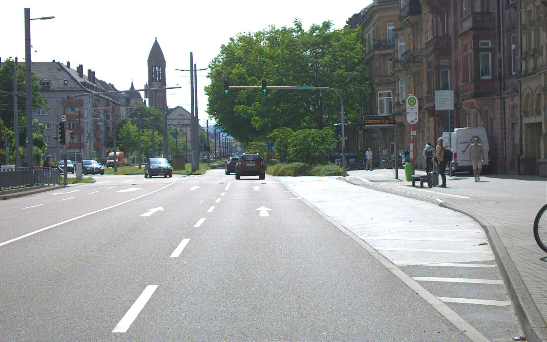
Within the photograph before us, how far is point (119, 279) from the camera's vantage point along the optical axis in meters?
11.8

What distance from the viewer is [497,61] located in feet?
172

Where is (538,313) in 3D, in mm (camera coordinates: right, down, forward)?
(2324, 1260, 8511)

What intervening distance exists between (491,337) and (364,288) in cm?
283

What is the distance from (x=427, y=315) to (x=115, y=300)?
10.5 ft

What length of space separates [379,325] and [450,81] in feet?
185

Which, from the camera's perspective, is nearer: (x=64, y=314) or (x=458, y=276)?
(x=64, y=314)

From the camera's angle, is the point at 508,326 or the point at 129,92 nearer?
the point at 508,326

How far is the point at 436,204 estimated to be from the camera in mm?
25954

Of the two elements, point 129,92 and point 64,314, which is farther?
point 129,92

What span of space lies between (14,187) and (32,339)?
119 feet

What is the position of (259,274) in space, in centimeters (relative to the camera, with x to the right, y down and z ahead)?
(-15, 133, 1221)

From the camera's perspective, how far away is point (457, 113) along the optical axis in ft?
208

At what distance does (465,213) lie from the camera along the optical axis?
871 inches

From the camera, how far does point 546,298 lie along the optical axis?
9.09 metres

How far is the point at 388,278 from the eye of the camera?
11.9 metres

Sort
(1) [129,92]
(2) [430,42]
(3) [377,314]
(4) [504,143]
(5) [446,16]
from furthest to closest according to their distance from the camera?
1. (2) [430,42]
2. (5) [446,16]
3. (1) [129,92]
4. (4) [504,143]
5. (3) [377,314]

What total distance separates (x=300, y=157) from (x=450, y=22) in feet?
58.1

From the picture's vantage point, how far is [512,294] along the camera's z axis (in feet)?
34.1

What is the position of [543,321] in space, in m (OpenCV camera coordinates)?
(2.24, 1.26, 8.05)

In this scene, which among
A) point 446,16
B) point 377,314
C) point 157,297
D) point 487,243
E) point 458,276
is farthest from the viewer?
point 446,16

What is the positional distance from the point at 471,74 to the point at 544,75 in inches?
385

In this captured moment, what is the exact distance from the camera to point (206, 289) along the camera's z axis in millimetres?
10927
